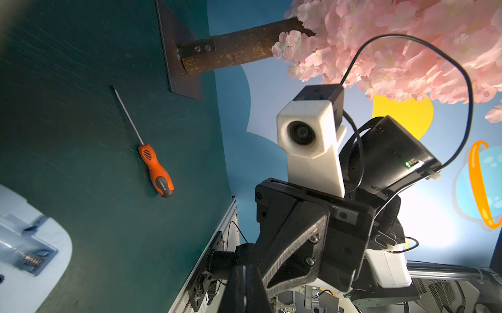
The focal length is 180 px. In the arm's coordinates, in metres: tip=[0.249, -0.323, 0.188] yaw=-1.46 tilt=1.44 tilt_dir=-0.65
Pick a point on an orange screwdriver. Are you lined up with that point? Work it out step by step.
Orange screwdriver: at (159, 176)
Where the gripper would land if it went straight down: (51, 261)
Error right in the image ≈ 0.113 m
Error up in the image ≈ 0.092 m
Image right, in the arm's axes = (cos(yaw), sin(yaw)) = (cos(-1.46), sin(-1.46)) = (0.111, -0.994)
Image up, in the arm's axes = (-sin(yaw), cos(yaw)) = (0.994, 0.111)
Move = error right × image right + error up × image up = 0.113 × (0.111, -0.994) + 0.092 × (0.994, 0.111) = (0.104, -0.102) m
New position = tip + move = (0.249, -0.323) + (0.104, -0.102) = (0.353, -0.425) m
Distance to move = √(0.104² + (-0.102)²) = 0.146 m
Lined up (within 0.02 m)? 0.146 ≥ 0.02, so no
